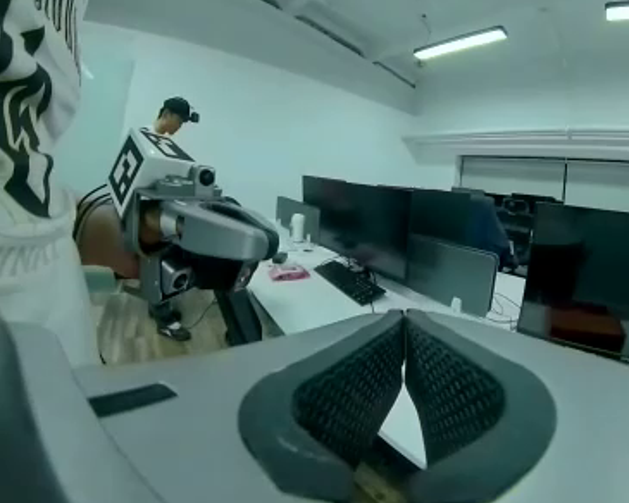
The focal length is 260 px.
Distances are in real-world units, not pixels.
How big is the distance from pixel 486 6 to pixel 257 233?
11.650 feet

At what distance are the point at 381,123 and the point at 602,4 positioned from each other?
350.1cm

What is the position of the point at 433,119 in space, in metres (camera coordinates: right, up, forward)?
(1.983, 2.263, 3.776)

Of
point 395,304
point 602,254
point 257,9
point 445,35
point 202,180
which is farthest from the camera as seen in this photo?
point 257,9

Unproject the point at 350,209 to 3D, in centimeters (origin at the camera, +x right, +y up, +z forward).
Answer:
(16.4, 19.4, 121.3)

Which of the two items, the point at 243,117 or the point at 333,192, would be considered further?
the point at 243,117

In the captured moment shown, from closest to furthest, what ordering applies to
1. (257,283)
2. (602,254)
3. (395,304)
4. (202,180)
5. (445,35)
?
(202,180) < (602,254) < (395,304) < (257,283) < (445,35)

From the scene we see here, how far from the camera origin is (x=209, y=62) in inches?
99.26

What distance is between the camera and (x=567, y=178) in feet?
7.76

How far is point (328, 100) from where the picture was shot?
3.27 meters

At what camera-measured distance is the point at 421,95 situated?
3875 mm

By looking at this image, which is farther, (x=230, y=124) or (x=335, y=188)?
(x=230, y=124)

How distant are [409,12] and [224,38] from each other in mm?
2318

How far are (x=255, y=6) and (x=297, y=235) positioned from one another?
304.5 cm

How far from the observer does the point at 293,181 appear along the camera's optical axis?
332.2 cm

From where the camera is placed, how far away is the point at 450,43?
6.317 feet

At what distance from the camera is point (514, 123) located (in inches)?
103.53

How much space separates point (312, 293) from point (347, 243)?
29.6 centimetres

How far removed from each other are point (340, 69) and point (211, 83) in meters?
1.85

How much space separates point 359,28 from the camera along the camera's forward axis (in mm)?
2857

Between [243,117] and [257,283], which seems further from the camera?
[243,117]

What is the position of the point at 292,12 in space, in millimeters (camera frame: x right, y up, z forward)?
(-543, 3058, 2657)

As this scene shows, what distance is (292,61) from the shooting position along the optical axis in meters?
2.91
